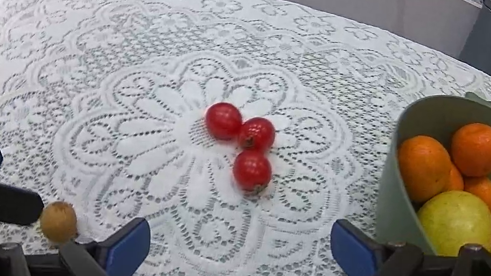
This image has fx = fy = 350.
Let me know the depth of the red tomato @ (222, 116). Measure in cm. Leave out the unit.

28.1

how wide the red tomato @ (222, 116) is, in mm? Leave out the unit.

30

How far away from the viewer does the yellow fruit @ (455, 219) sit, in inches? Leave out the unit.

7.4

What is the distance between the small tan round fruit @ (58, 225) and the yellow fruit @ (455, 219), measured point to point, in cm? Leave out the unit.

25.1

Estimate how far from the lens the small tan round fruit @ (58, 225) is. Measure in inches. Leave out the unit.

7.7

